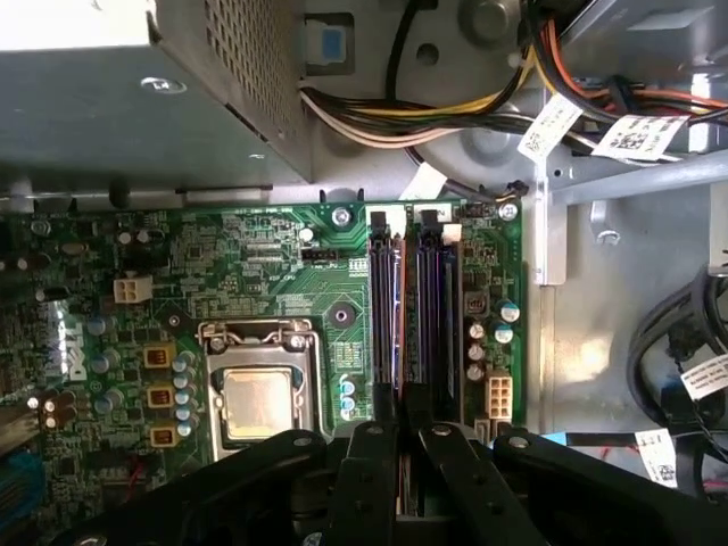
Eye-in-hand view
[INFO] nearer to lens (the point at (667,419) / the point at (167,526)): the point at (167,526)
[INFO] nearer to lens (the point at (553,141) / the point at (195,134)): the point at (195,134)
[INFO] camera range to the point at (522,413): 207mm
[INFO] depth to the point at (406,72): 199mm
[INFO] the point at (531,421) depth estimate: 218mm
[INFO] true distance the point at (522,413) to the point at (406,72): 164mm
